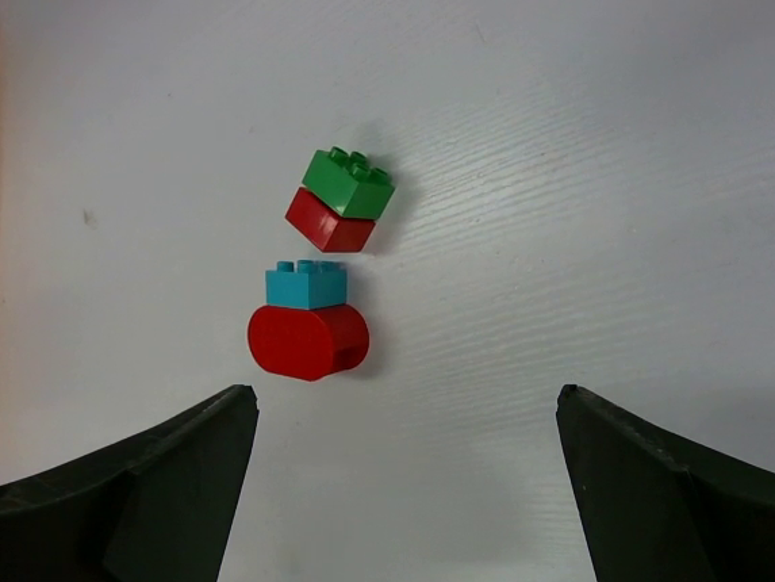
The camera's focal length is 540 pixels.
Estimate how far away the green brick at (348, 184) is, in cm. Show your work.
Actual size ≈ 4.3 cm
Opposite edges: (311, 160), (385, 208)
Apparent size = √((385 - 311)² + (208 - 160)²) = 88 px
Distance from the camera = focal length · actual size / apparent size = 540 · 4.3 / 88 = 26.4 cm
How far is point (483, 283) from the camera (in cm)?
25.5
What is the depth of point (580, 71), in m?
0.219
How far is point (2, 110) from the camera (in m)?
0.489
